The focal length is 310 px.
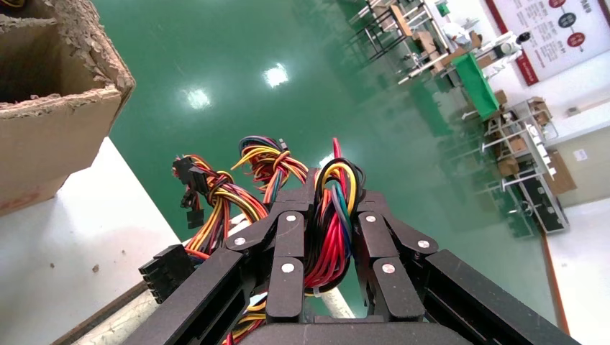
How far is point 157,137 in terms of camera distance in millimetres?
1390

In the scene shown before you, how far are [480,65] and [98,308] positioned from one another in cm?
577.4

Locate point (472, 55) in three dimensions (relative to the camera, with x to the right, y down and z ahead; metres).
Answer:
(2.358, -1.718, 4.444)

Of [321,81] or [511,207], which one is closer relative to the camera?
[321,81]

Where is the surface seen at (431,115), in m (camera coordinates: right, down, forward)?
(1.744, -0.846, 4.367)

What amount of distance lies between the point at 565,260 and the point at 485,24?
4.287m

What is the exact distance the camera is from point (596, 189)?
18.217 ft

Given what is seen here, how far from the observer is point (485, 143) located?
5725mm

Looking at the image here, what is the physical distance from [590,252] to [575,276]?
0.510 meters

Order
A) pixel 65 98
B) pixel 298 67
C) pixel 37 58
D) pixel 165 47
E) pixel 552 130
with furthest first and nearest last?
pixel 552 130
pixel 298 67
pixel 165 47
pixel 37 58
pixel 65 98

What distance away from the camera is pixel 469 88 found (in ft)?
15.481

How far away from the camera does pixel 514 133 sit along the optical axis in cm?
520.4

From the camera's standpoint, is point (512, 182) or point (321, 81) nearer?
point (321, 81)

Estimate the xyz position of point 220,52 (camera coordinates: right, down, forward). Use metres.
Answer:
(-0.513, -0.731, 1.854)

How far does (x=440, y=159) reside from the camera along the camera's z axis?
3991 mm

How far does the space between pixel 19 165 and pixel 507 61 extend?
601.4 centimetres

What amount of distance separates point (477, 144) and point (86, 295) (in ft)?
20.075

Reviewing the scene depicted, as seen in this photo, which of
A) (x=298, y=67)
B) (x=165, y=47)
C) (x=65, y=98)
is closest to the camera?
(x=65, y=98)

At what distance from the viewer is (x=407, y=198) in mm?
2934

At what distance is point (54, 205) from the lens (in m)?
0.418

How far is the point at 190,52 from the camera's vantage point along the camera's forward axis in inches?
66.61

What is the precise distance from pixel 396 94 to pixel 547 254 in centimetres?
455.0

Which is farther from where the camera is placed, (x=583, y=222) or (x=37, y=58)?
(x=583, y=222)
